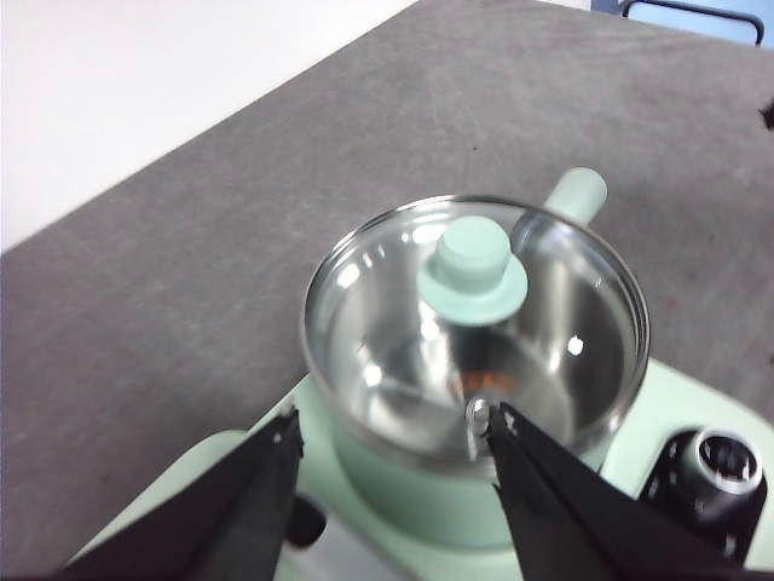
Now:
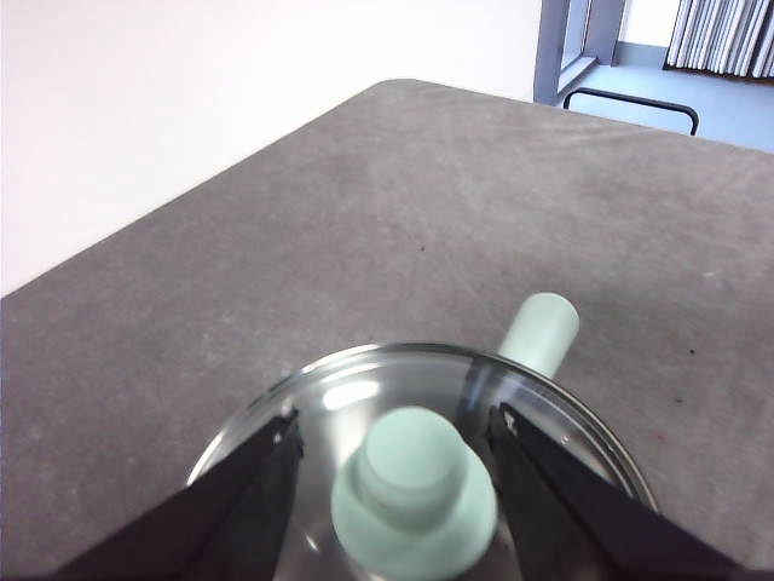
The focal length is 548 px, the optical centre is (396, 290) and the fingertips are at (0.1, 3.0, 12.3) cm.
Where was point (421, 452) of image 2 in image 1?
[481, 239]
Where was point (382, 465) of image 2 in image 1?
[455, 245]
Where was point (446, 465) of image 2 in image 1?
[498, 248]
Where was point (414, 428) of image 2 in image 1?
[477, 227]
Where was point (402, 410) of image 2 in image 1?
[469, 218]
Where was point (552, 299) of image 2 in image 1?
[586, 173]
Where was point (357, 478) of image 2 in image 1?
[434, 264]
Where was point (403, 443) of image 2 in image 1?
[470, 234]
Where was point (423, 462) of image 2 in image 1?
[483, 244]
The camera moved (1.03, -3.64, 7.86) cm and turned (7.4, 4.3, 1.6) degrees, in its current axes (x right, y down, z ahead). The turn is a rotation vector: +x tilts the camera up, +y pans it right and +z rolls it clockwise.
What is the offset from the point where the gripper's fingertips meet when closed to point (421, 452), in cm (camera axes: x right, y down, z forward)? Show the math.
In image 1: (481, 239)
Lens distortion: small
With the camera's turn undone = (481, 239) rotated by (-7.4, -4.3, -1.6) degrees = (439, 308)
Parallax in y = 308 − 452 = -144 px
Pixels from centre = 308 − 290 = 18 px
Depth = (focal length × move down − pixels from centre × move ahead) / parallax = (548 × (-3.64) − 18 × 7.86) / (-144) = (-1994.72 − 141.48) / (-144) = -2136.2 / (-144) = 14.8 cm
Right of the camera = (x − centre x) × depth / focal length = (421 − 396) × 14.8 / 548 = 0.7 cm
Down from the camera = (y − centre y) × depth / focal length = (452 − 290) × 14.8 / 548 = 4.4 cm
From the fingertips = (right, down, depth) − fingertips = (0.7, 4.4, 14.8) − (0.1, 3.0, 12.3) = (0.6, 1.4, 2.5) cm
Would the fingertips close on that exact spot? no
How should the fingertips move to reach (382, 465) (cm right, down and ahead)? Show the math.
In image 1: (455, 245)
Lens distortion: small
With the camera's turn undone = (455, 245) rotated by (-7.4, -4.3, -1.6) degrees = (413, 315)
Parallax in y = 315 − 465 = -150 px
Pixels from centre = 315 − 290 = 25 px
Depth = (focal length × move down − pixels from centre × move ahead) / parallax = (548 × (-3.64) − 25 × 7.86) / (-150) = (-1994.72 − 196.5) / (-150) = -2191.22 / (-150) = 14.6 cm
Right of the camera = (x − centre x) × depth / focal length = (382 − 396) × 14.6 / 548 = -0.4 cm
Down from the camera = (y − centre y) × depth / focal length = (465 − 290) × 14.6 / 548 = 4.7 cm
From the fingertips = (right, down, depth) − fingertips = (-0.4, 4.7, 14.6) − (0.1, 3.0, 12.3) = (-0.5, 1.7, 2.3) cm
Would the fingertips close on that exact spot? no
